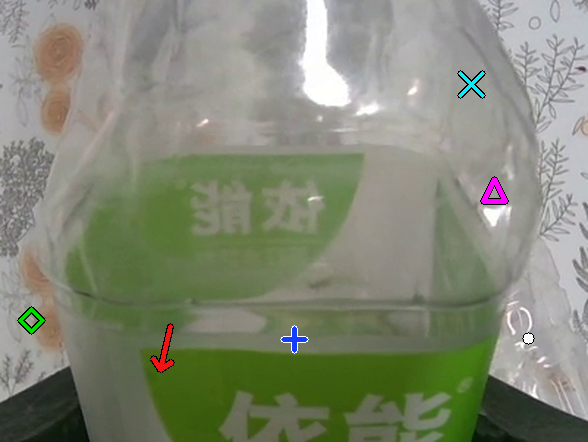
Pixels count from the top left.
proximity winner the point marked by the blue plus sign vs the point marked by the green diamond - the point marked by the blue plus sign
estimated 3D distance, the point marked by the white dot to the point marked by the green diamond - 31.5 centimetres
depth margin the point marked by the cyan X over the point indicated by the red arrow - 26.1 centimetres
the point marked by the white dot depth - 29.9 centimetres
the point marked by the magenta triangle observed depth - 31.8 centimetres
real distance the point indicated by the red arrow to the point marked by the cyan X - 29.9 centimetres
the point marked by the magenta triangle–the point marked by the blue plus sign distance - 27.8 centimetres
